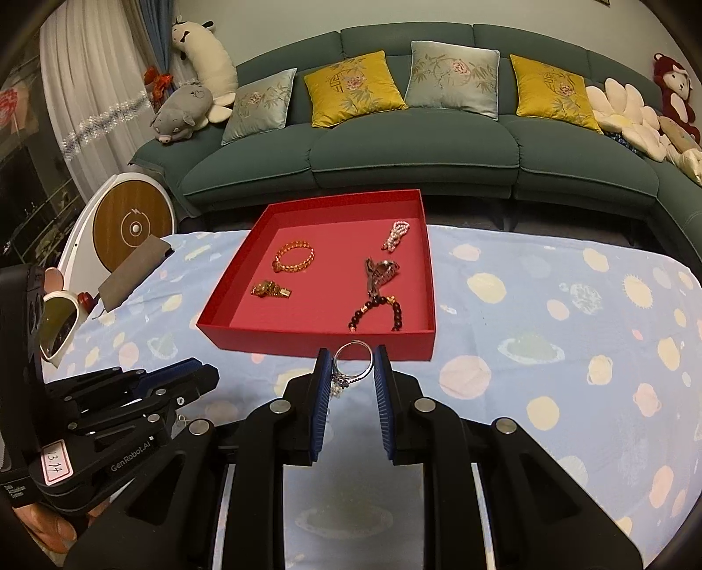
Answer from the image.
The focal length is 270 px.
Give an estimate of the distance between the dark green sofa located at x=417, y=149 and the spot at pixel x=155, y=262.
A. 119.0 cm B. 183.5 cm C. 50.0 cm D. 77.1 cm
D
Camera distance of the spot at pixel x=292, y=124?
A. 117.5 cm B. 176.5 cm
A
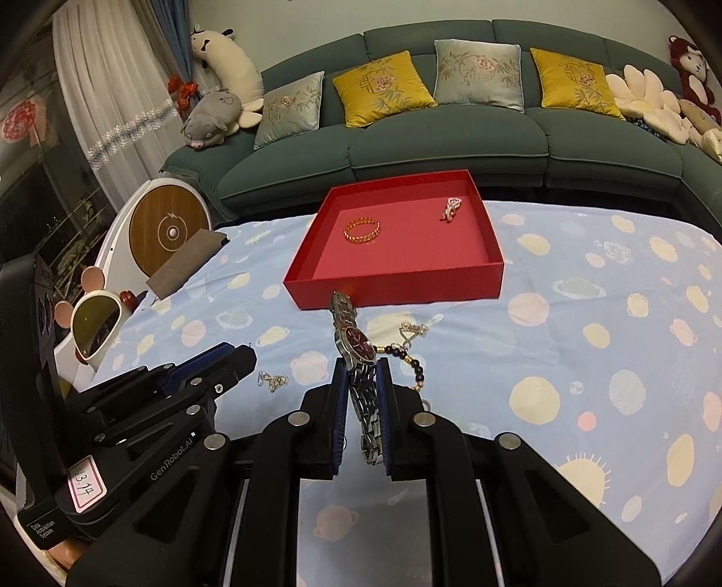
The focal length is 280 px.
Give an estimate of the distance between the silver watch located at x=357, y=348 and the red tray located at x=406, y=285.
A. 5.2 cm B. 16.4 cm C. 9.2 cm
B
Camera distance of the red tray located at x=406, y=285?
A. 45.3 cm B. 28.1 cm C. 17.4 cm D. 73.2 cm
B
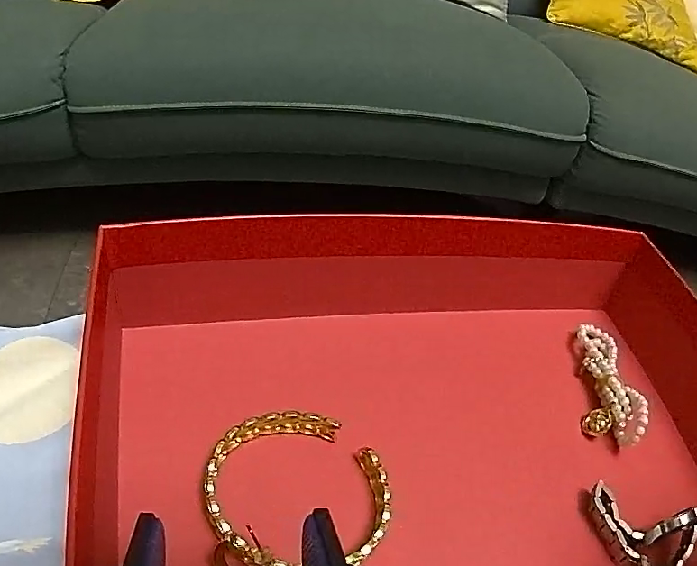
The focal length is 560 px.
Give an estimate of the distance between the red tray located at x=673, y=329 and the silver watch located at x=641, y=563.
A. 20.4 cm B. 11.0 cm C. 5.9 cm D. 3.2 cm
B
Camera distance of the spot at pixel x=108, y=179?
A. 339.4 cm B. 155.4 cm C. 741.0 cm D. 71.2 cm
D
